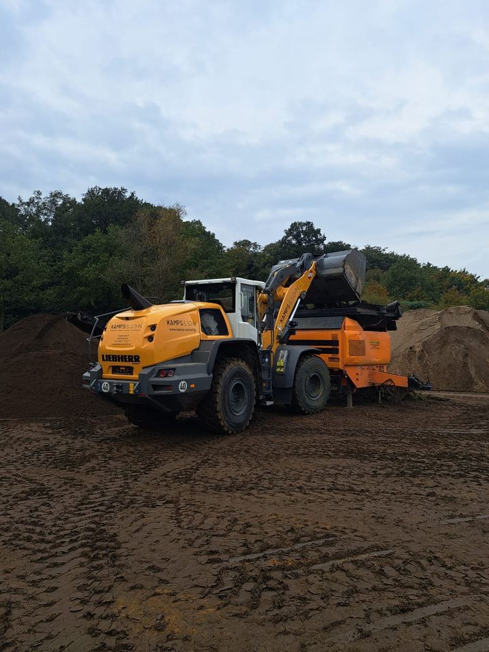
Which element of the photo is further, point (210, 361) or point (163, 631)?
point (210, 361)

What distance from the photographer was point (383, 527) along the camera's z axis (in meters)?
3.93

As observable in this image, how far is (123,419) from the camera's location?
32.0 feet

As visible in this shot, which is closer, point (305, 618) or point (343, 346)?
point (305, 618)

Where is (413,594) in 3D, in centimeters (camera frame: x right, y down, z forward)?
(99, 157, 293)

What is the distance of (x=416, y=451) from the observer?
6.60 metres

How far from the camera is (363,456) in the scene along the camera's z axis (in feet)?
20.8

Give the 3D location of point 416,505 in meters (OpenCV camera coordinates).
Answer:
(1.54, 1.60, 4.48)

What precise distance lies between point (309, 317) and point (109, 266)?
60.0 feet

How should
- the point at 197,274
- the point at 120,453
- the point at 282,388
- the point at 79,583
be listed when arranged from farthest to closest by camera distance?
the point at 197,274, the point at 282,388, the point at 120,453, the point at 79,583

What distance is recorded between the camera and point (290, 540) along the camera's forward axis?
3.71m

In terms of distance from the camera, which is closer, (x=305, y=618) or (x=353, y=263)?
(x=305, y=618)

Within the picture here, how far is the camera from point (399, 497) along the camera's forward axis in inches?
185

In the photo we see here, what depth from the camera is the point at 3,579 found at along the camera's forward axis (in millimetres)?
3247

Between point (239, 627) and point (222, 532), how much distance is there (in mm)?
1262

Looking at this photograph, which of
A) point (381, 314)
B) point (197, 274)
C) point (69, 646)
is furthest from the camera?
point (197, 274)

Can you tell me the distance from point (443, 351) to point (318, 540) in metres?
13.2

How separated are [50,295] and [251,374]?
66.3ft

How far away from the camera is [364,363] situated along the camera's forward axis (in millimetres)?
10647

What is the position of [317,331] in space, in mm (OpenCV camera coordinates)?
(1552, 108, 10671)

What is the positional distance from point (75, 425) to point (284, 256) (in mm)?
39330

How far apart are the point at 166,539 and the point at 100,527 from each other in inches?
25.8

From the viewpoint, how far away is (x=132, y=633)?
2.60 metres
